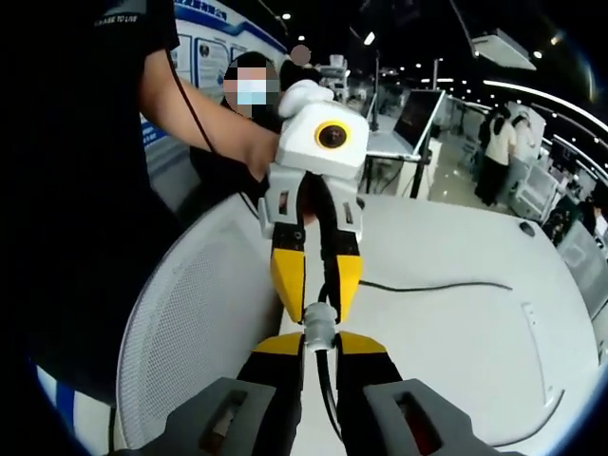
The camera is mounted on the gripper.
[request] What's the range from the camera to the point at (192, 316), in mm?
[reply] 222 millimeters.
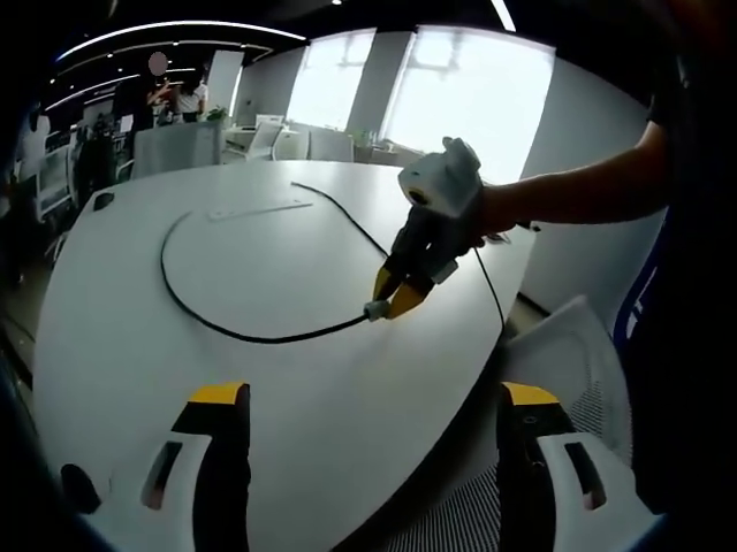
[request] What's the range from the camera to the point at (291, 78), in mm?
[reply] 3620 millimeters.
